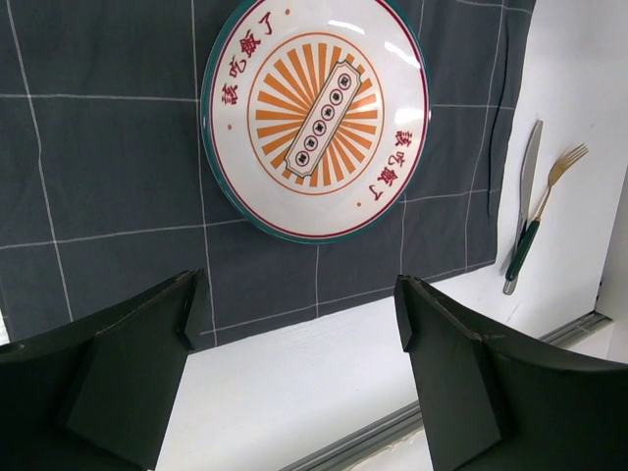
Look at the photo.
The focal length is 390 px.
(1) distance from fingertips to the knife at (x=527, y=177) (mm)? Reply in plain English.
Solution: That's about 416 millimetres.
